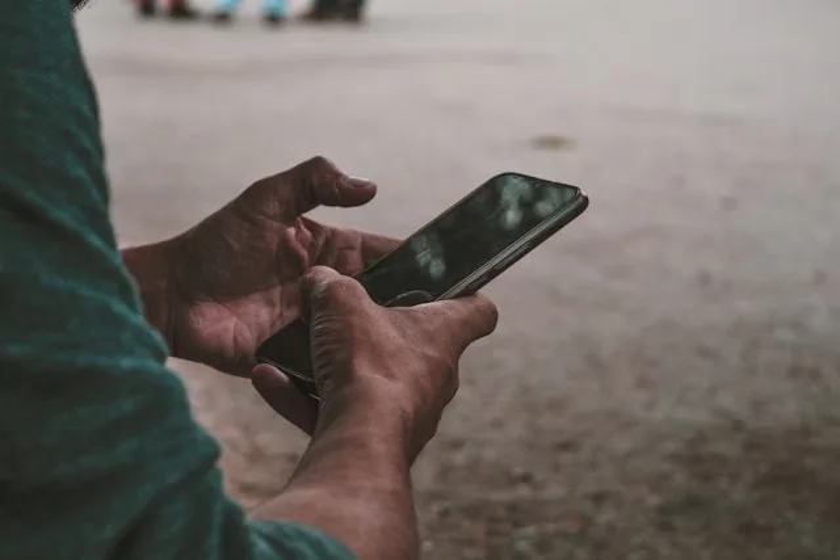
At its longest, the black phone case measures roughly 14.2 cm.
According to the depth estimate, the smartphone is 71.2 cm from the camera.
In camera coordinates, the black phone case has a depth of 68.5 cm.
